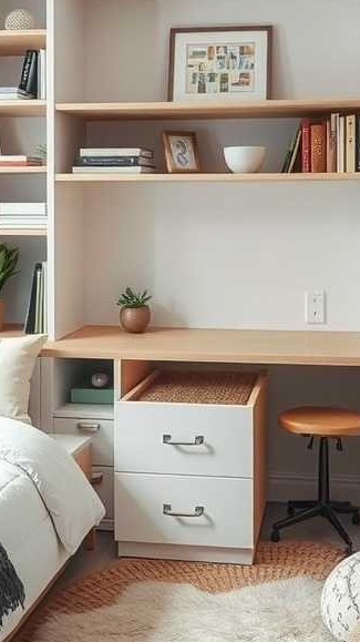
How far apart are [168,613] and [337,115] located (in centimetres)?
176

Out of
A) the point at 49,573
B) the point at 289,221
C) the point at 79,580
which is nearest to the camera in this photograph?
the point at 49,573

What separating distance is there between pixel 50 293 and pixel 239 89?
109cm

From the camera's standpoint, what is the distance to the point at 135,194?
364 centimetres

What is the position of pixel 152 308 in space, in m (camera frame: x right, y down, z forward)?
(-0.11, -0.05, 3.70)

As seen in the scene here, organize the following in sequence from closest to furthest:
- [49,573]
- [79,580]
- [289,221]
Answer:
[49,573] → [79,580] → [289,221]

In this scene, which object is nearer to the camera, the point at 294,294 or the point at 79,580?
the point at 79,580

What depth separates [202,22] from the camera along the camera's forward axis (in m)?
3.50

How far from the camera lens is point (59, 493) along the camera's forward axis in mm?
2646

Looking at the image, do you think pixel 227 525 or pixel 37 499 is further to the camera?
pixel 227 525

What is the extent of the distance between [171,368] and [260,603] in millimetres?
1160

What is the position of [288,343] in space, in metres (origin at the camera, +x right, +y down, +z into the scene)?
(0.40, 0.08, 3.29)

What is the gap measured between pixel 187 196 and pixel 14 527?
1680 millimetres

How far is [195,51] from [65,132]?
0.61m

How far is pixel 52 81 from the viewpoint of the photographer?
3221 millimetres

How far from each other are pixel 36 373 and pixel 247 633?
1.20 m

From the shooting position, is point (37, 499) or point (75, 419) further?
point (75, 419)

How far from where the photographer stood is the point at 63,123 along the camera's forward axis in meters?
3.36

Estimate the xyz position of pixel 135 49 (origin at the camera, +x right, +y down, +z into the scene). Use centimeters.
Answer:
(-18, -112, 357)

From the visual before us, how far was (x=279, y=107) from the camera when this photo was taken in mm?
3087

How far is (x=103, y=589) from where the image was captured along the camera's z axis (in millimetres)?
2921

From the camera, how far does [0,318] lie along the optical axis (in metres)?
3.59

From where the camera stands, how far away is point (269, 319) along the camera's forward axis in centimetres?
360
